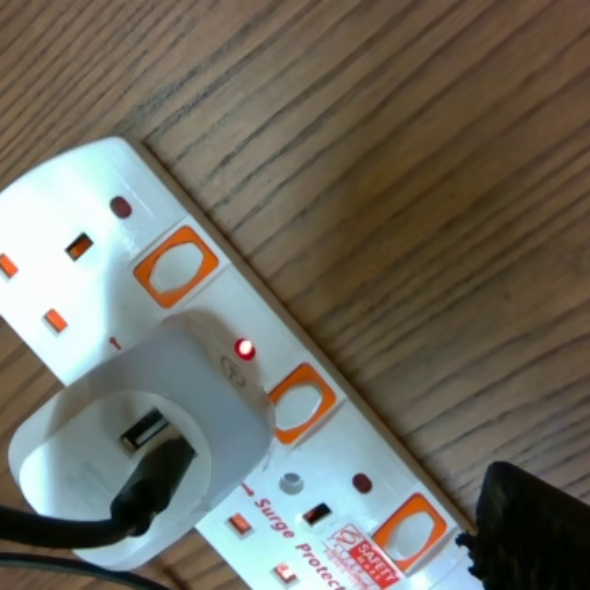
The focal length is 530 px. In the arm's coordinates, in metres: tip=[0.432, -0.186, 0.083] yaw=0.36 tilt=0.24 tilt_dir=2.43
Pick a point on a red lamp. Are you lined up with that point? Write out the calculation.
Red lamp: pixel (245, 348)
Spot straight below the gripper: (240, 404)
Offset right in the picture ≈ -0.001 m
Offset up in the picture ≈ 0.005 m
Picture right, in the arm's axes = (cos(yaw), sin(yaw)) = (cos(0.36), sin(0.36)) = (0.936, 0.352)
Picture up, in the arm's axes = (-sin(yaw), cos(yaw)) = (-0.352, 0.936)
Move = offset right × picture right + offset up × picture up = -0.001 × (0.936, 0.352) + 0.005 × (-0.352, 0.936) = (-0.003, 0.004) m
New position = tip + move = (0.432, -0.186) + (-0.003, 0.004) = (0.429, -0.182) m
Distance to move = √((-0.003)² + 0.004²) = 0.005 m
Lined up (within 0.02 m)? 0.005 < 0.02, so yes
